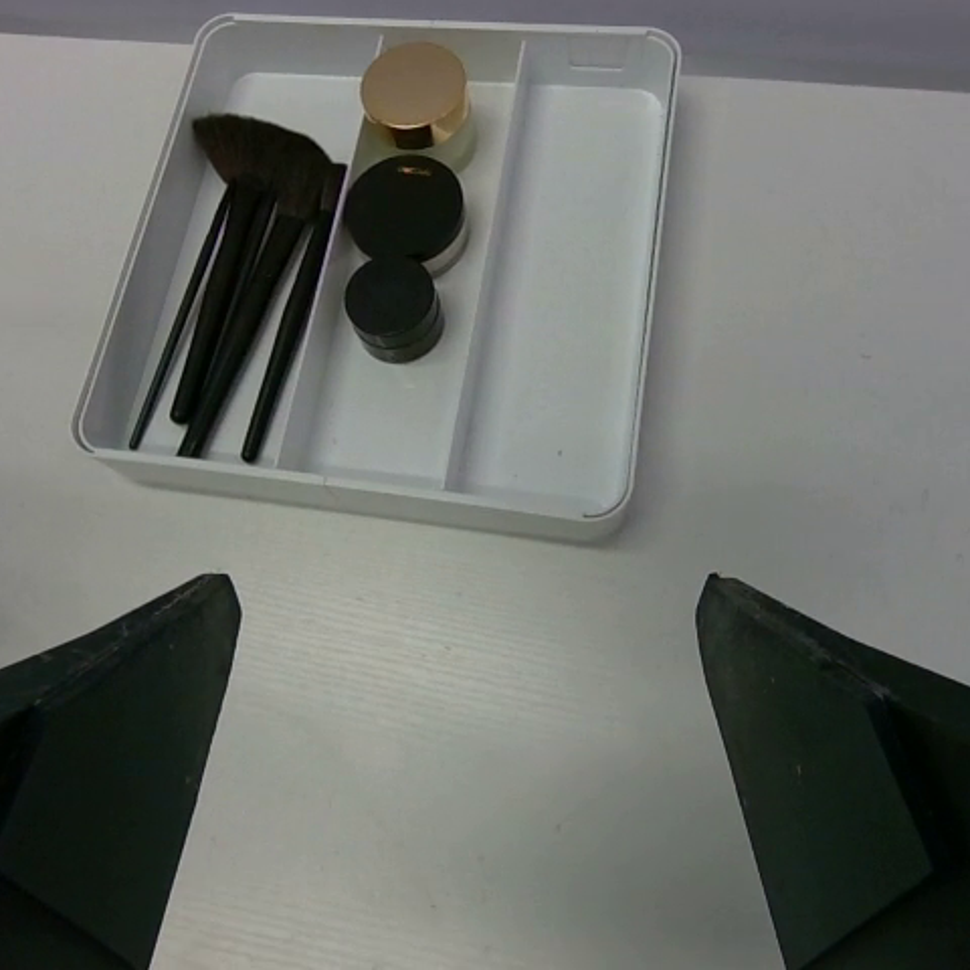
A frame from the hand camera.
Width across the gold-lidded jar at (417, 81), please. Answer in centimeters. About 5.5 centimeters.
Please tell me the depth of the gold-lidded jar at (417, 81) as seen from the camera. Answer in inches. About 16.2 inches.
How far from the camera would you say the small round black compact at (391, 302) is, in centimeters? About 38.9 centimeters.
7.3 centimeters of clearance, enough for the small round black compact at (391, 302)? Yes.
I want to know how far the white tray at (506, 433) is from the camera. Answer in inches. About 15.5 inches.
